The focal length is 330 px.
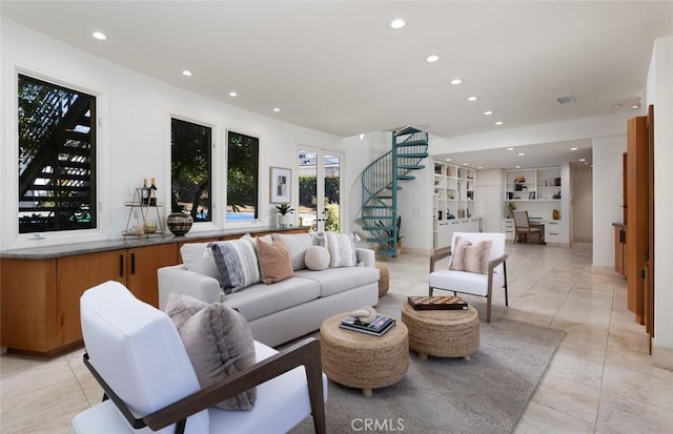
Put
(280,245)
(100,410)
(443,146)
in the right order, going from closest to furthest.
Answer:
(100,410), (280,245), (443,146)

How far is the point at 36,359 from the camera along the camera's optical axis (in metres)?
2.68

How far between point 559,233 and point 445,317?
897 cm

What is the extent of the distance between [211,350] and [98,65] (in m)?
3.76

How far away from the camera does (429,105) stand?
16.6 feet

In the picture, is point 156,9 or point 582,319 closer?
point 156,9

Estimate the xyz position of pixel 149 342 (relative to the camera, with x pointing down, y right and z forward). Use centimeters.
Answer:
(38, -57, 101)

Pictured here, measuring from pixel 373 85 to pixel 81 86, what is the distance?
324 centimetres

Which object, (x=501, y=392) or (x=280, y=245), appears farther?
(x=280, y=245)

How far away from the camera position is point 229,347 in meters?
1.25

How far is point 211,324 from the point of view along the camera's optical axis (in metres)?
1.22

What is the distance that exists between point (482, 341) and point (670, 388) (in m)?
1.18

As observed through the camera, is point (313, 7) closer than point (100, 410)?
No

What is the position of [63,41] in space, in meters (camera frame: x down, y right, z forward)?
(-1.71, -2.66, 3.20)

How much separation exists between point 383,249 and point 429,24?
597 centimetres

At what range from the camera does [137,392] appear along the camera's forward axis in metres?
1.01

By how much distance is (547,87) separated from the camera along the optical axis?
4.32 metres

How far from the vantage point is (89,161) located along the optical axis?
350 centimetres

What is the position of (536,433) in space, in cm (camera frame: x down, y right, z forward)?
(116, 107, 175)

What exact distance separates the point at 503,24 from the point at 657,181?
1783 millimetres

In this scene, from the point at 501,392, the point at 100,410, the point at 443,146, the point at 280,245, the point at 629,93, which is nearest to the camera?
the point at 100,410

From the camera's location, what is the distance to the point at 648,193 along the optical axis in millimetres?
2762

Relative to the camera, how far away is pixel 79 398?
213 cm
